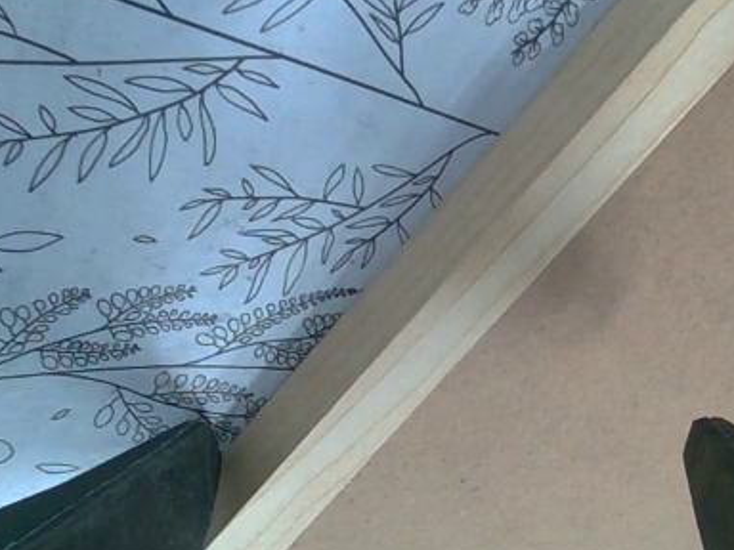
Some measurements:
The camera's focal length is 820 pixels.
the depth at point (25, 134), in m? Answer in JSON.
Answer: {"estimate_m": 0.116}
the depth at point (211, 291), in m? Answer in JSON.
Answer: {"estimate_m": 0.138}
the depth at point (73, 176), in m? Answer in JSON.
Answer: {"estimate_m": 0.121}
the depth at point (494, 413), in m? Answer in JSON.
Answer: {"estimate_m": 0.169}
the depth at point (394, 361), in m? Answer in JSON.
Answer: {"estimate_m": 0.142}
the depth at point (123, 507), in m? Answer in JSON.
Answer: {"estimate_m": 0.112}
